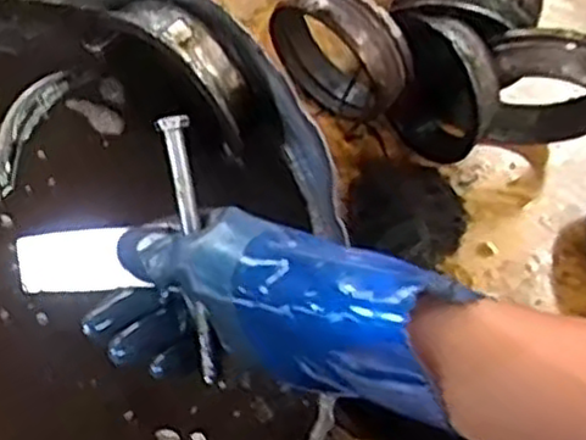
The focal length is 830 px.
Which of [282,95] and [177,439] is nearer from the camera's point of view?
[177,439]

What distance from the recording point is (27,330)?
58.2cm

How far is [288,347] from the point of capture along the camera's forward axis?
41.8 centimetres

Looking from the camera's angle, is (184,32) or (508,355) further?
(184,32)

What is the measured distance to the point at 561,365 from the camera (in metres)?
0.389

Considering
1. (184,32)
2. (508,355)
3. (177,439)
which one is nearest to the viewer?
(508,355)

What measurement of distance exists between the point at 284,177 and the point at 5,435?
28.9cm

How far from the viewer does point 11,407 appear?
1.835 feet

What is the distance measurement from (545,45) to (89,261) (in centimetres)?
66.0

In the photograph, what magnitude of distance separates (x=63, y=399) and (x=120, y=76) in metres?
0.279

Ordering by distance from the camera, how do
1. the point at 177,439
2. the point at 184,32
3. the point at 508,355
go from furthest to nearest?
the point at 184,32
the point at 177,439
the point at 508,355

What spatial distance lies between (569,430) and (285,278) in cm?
14.3

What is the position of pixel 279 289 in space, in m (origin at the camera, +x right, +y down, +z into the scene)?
(-0.009, 0.034, 0.400)

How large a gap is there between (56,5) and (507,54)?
520 mm

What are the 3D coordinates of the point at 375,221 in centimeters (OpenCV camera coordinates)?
(9.3, 0.5, 106.0)

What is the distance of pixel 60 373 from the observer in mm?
574

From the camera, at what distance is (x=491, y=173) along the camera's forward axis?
3.779 ft

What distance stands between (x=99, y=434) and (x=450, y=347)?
272mm

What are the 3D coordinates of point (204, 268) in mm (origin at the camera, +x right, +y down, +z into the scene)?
(-49, 26, 430)

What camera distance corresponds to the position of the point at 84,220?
633 mm

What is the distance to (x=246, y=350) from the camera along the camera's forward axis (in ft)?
1.444

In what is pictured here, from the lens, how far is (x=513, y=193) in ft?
3.717
